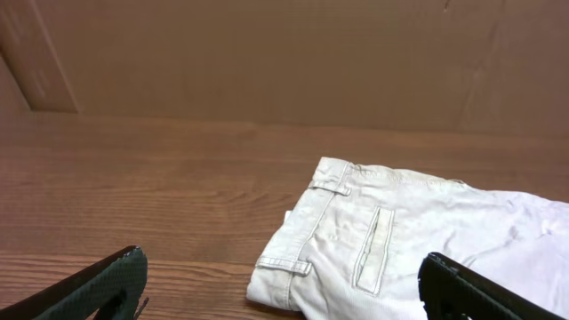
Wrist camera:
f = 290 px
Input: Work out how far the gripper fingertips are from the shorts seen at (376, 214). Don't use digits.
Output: Twenty-six centimetres
